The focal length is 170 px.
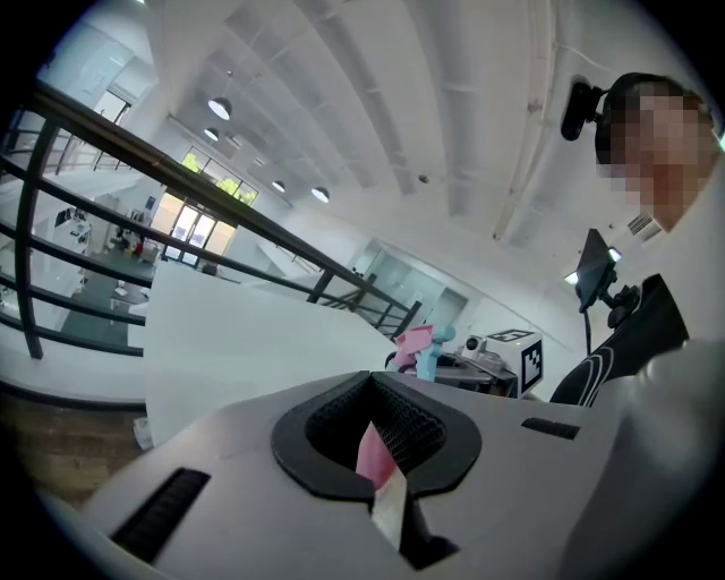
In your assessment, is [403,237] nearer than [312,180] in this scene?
Yes

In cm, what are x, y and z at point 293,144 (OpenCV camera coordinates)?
(-231.5, -483.8, 439.5)

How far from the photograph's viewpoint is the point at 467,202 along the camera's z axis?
3.51 m

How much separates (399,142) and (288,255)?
5120 millimetres

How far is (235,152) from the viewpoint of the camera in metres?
4.15

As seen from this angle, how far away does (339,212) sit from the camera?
5894 millimetres

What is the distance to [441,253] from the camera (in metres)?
4.19

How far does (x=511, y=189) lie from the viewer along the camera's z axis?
6.959ft

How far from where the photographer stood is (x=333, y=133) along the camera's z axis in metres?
3.51

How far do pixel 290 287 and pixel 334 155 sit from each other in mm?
5353

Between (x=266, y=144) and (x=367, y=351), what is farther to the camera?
(x=266, y=144)

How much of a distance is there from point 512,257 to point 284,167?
8.48 metres

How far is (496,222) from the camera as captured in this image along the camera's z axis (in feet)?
9.96

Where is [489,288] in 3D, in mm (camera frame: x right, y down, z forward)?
(2944, -62, 3499)

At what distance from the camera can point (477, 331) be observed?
343.9cm

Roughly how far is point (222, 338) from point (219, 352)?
0.06 m

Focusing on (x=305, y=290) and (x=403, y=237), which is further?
(x=403, y=237)
